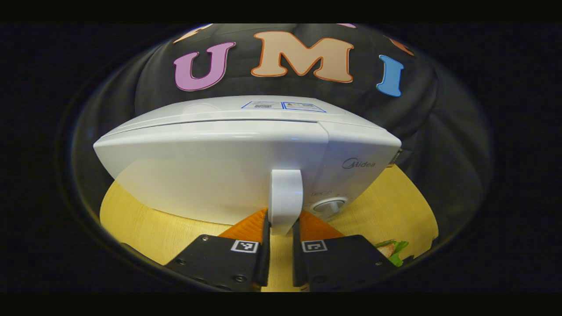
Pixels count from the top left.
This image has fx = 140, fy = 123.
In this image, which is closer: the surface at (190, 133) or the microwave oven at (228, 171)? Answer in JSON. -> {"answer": "surface at (190, 133)"}
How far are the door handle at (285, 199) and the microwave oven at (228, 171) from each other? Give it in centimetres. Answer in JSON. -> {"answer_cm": 5.5}
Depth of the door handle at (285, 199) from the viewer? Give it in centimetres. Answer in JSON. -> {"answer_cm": 10.0}
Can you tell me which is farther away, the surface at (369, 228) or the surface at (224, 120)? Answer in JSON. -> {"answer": "surface at (369, 228)"}
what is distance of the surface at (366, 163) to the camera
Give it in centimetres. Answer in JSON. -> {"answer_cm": 11.7}
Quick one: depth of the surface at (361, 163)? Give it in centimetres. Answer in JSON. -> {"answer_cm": 11.6}
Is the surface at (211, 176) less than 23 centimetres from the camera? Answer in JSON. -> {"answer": true}
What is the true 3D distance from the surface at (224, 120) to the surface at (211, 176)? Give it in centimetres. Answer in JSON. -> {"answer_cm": 6.0}
